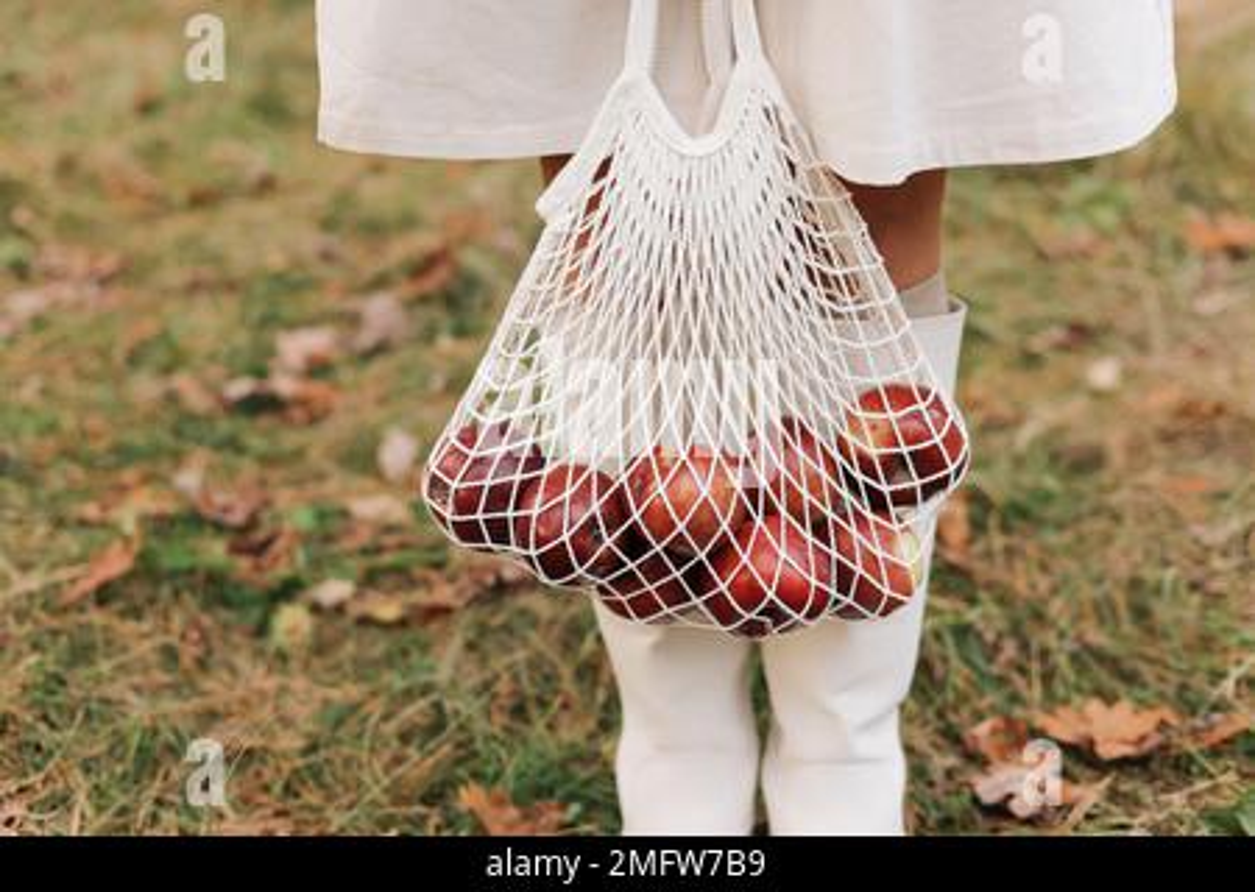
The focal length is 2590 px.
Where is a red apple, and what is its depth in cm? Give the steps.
Location: (768, 578)
Opposite edges: (704, 603), (829, 550)
Span in pixels = sqrt((829 - 704)^2 + (603 - 550)^2) = 136 px
Real span ≈ 8.1 cm
Distance = focal length * real span / span in pixels = 2590 * 8.1 / 136 = 154.3 cm
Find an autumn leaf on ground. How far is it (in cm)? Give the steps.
Location: (1108, 728)
Opposite edges: (1036, 723), (1178, 723)
Span in pixels = 1178 - 1036 = 142 px
Real span ≈ 10.8 cm
Distance = focal length * real span / span in pixels = 2590 * 10.8 / 142 = 197.0 cm
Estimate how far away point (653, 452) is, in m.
1.55
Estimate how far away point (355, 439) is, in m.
2.46
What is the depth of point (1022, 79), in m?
1.51
